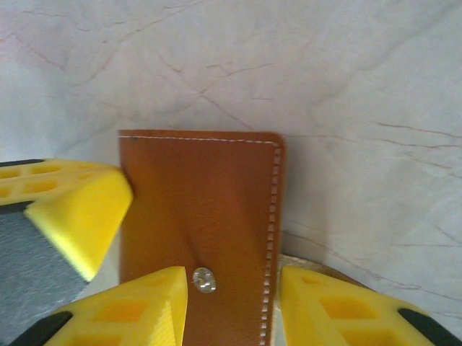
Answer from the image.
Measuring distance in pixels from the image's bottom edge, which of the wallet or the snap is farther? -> The wallet.
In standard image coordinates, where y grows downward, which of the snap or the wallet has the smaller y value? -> The wallet.
